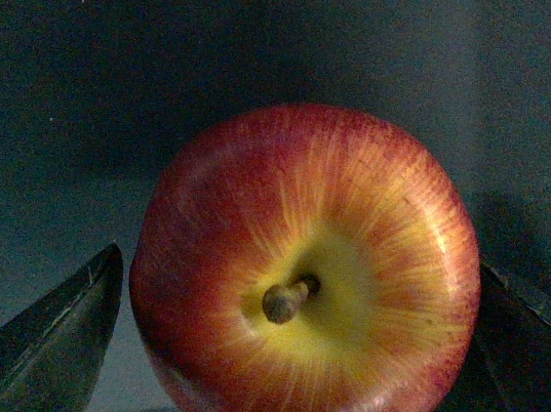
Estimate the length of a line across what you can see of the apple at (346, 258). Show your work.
Actual span ≈ 6.5 cm
Edge pixels: (134, 258), (477, 258)
Apparent span = 477 - 134 = 343 px
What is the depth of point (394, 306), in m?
0.069
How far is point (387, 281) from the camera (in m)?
0.069
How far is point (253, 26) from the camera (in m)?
0.134
